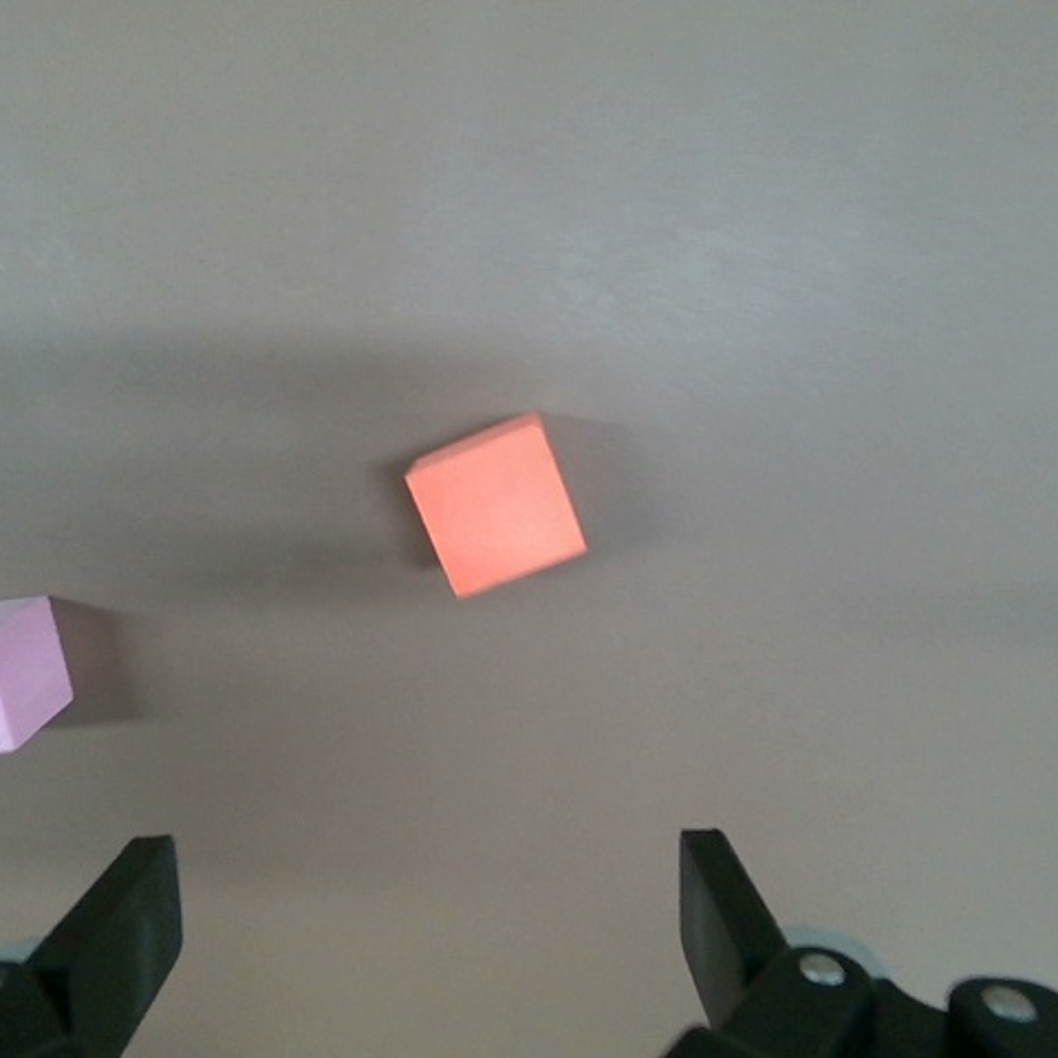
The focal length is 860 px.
The orange block @ (490, 494) is roughly 6.3 cm across.
